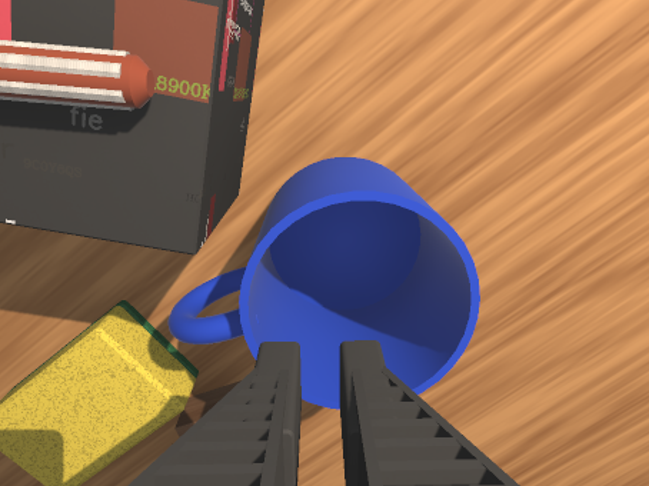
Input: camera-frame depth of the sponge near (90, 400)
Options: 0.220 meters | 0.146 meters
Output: 0.220 meters
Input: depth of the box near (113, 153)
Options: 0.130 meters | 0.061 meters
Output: 0.130 meters
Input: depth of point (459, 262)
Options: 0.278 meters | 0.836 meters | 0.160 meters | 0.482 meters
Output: 0.160 meters
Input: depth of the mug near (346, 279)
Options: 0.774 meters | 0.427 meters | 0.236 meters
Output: 0.236 meters
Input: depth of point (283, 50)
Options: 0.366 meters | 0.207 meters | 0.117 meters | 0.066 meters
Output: 0.207 meters
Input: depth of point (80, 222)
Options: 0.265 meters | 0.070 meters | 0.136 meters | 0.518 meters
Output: 0.136 meters
